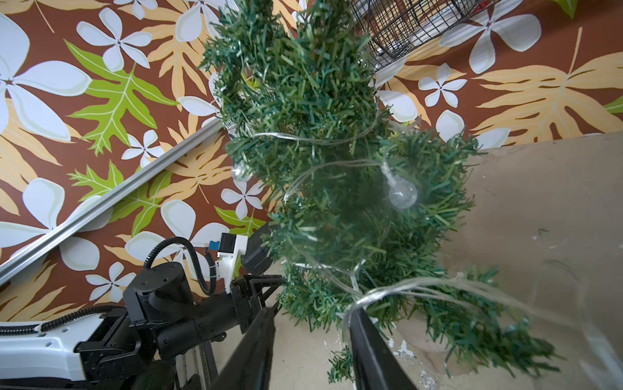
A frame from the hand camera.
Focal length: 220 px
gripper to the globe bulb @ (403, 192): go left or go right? Right
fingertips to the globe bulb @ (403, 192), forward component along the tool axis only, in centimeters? 6.2 cm
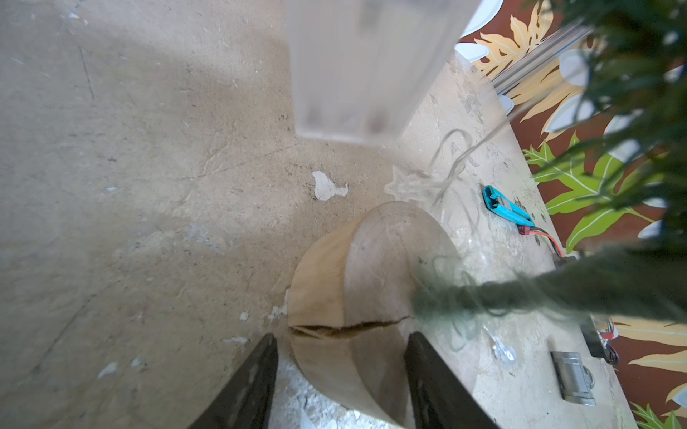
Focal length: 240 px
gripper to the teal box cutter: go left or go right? Right
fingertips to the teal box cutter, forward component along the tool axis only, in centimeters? 22.3 cm
